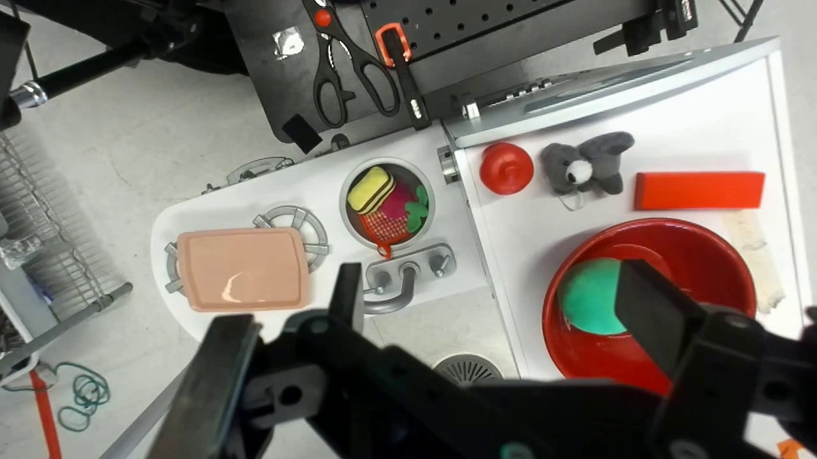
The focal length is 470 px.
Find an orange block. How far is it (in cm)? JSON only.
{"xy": [667, 190], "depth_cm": 38.1}
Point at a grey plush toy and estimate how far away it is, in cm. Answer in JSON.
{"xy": [583, 166], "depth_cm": 35.3}
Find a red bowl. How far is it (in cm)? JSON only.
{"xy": [685, 250], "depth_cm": 37.5}
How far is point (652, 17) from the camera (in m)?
0.474
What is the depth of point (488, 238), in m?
0.411
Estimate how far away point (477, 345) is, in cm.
132.2
